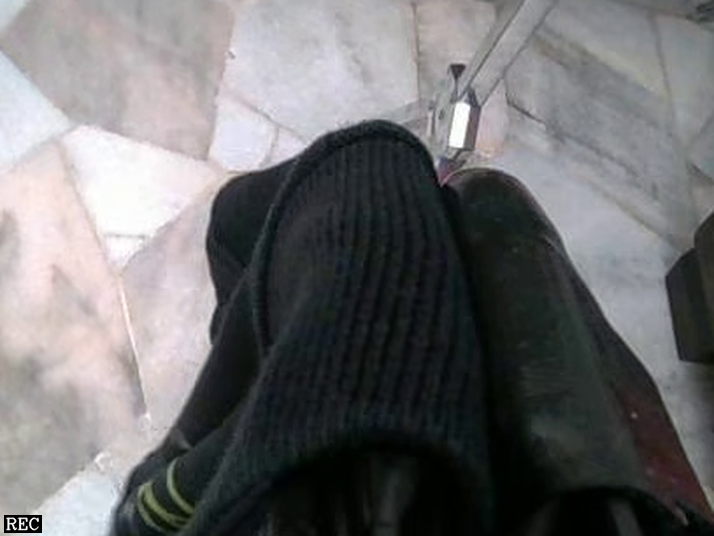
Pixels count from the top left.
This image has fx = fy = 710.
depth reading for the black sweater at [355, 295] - 63 millimeters
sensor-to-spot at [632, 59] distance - 1122 millimeters
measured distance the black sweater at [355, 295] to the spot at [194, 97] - 879 millimeters
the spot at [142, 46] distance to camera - 899 millimeters
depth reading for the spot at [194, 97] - 889 millimeters
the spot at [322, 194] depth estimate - 76 millimeters
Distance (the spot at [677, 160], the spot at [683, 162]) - 8 millimeters
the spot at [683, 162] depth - 1061 millimeters
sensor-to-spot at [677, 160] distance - 1061 millimeters
